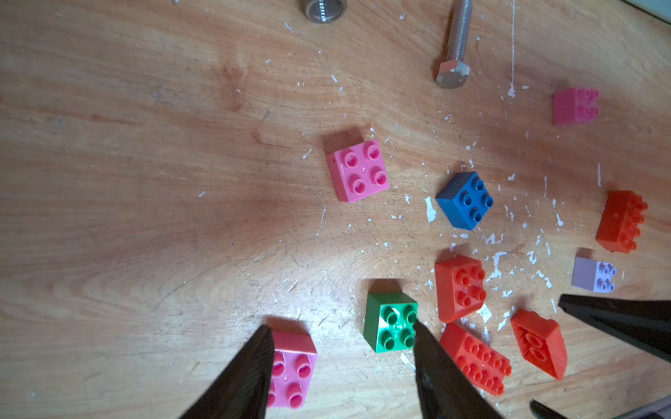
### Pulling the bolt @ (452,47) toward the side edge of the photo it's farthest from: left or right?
left

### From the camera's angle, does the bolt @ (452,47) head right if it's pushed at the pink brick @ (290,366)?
no

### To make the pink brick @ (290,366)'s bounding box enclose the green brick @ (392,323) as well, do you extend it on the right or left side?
right

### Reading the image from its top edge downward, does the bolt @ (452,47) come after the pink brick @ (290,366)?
no

